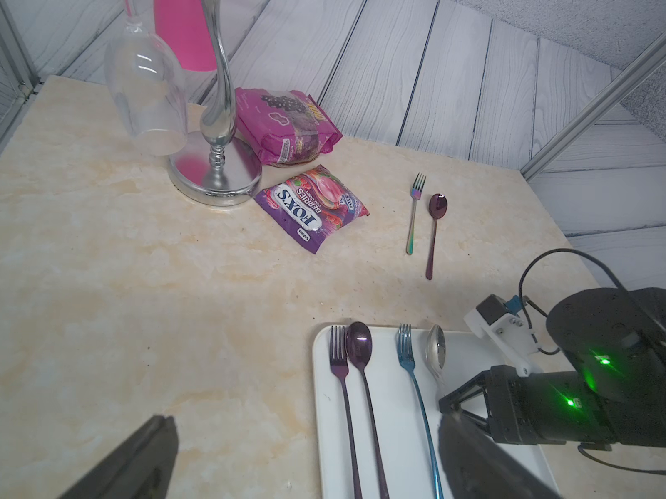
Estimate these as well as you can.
how far is the hand from the dark purple metal fork at the finger tips
Approximately 25.7cm.
how much do we shift the wrist sideways to center the fingers on the white tray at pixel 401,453
12.0cm right.
State the lateral offset of the purple candy bag at pixel 284,125 with respect to the gripper tips.
1.5cm left.
Based on the hand-eye camera, up or down to aim at the white tray?
Down.
In the gripper's frame of reference, is the purple candy bag at pixel 284,125 up or down from the jaws' axis, and how much?
6.4cm up.
